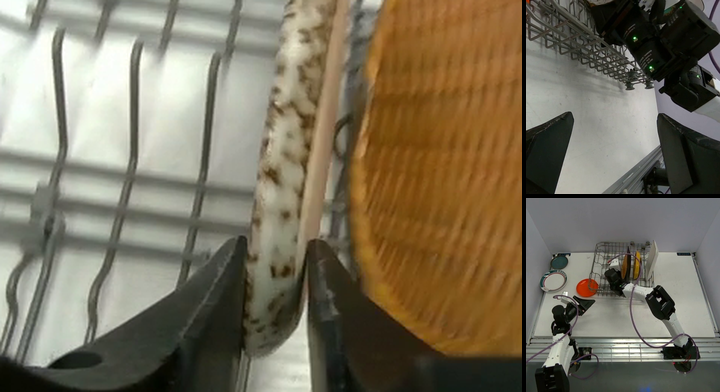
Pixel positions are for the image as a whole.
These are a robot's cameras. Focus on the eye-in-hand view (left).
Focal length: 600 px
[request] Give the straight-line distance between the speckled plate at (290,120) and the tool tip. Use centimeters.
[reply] 4 centimeters
